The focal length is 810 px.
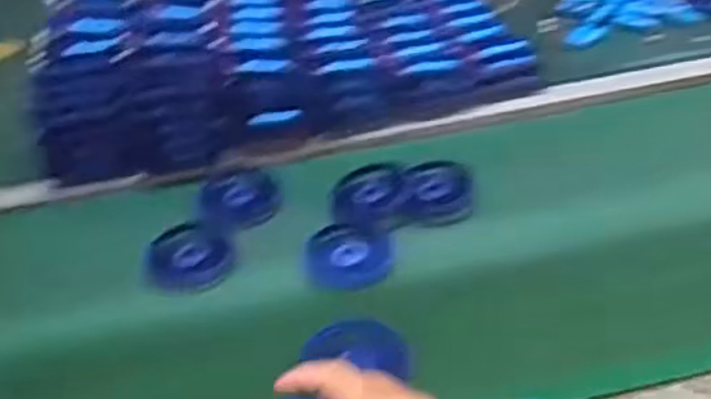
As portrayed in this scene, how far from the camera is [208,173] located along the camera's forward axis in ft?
2.899

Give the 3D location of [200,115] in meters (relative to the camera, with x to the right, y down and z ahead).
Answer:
(-0.168, -0.092, 0.880)

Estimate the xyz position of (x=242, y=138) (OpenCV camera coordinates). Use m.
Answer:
(-0.124, -0.067, 0.892)

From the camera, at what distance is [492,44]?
3.186ft

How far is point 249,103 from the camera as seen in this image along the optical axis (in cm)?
89.2

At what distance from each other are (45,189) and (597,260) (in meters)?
0.555

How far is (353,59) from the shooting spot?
93.1 cm

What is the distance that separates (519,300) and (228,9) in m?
0.514

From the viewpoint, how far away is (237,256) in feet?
2.577

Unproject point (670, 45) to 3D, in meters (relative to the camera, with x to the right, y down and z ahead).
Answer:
(0.406, -0.198, 1.046)

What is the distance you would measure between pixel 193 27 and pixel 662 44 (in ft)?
1.949

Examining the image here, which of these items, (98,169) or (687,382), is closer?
(687,382)

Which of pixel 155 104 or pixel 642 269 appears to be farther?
pixel 155 104

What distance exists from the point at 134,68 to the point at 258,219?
0.220 m

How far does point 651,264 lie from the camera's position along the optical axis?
727 mm

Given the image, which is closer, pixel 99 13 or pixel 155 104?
pixel 155 104

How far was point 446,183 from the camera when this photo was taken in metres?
0.822

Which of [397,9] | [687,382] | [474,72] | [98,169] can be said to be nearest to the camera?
[687,382]

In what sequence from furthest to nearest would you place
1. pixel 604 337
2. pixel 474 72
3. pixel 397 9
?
1. pixel 397 9
2. pixel 474 72
3. pixel 604 337

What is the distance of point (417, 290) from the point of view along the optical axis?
757 mm

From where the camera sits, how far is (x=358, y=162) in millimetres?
856

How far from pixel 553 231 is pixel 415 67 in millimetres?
270

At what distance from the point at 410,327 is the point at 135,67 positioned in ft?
1.333
